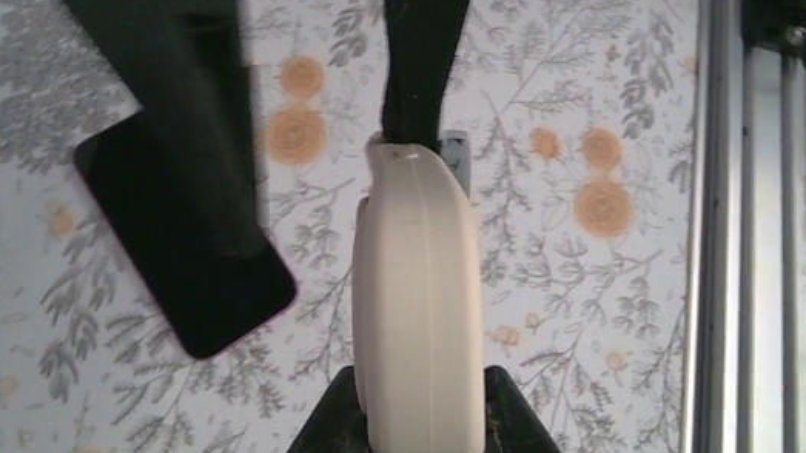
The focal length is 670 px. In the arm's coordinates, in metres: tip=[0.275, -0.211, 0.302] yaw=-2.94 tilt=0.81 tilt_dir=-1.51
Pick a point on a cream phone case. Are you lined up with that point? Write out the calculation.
Cream phone case: at (418, 304)
Where the gripper would land if lowered vertically: (420, 402)
Offset right in the image ≈ -0.005 m
Offset up in the image ≈ 0.009 m
Image right, in the arm's axes = (cos(yaw), sin(yaw)) = (cos(-2.94), sin(-2.94)) = (-0.980, -0.200)
Image up, in the arm's axes = (-sin(yaw), cos(yaw)) = (0.200, -0.980)
Move = offset right * image right + offset up * image up = -0.005 * (-0.980, -0.200) + 0.009 * (0.200, -0.980) = (0.007, -0.008) m
Target = tip + move = (0.275, -0.211) + (0.007, -0.008) = (0.282, -0.219) m
Length of the move = sqrt(0.007^2 + (-0.008)^2) = 0.011 m
Lined up (within 0.02 m)? 0.011 < 0.02, so yes
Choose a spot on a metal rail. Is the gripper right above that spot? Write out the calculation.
Metal rail: at (738, 258)
Where the gripper would land if lowered vertically: (420, 402)
Offset right in the image ≈ 0.255 m
Offset up in the image ≈ 0.094 m
Image right, in the arm's axes = (cos(yaw), sin(yaw)) = (cos(-2.94), sin(-2.94)) = (-0.980, -0.200)
Image up, in the arm's axes = (-sin(yaw), cos(yaw)) = (0.200, -0.980)
Move = offset right * image right + offset up * image up = 0.255 * (-0.980, -0.200) + 0.094 * (0.200, -0.980) = (-0.231, -0.143) m
Target = tip + move = (0.275, -0.211) + (-0.231, -0.143) = (0.044, -0.354) m
Length of the move = sqrt((-0.231)^2 + (-0.143)^2) = 0.272 m
Lined up (within 0.02 m)? 0.272 >= 0.02, so no
